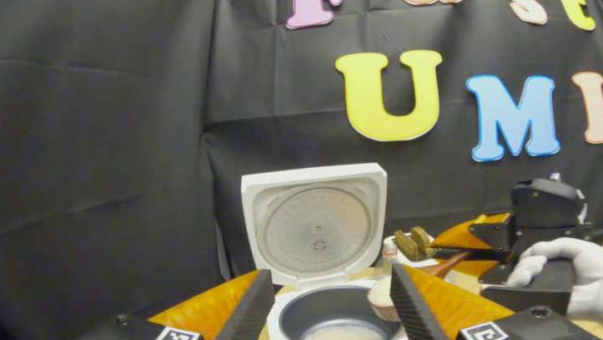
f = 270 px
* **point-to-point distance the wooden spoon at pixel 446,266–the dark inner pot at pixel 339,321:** 392 millimeters.
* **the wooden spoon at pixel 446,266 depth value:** 210 millimeters.
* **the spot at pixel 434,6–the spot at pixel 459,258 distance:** 1009 millimeters.
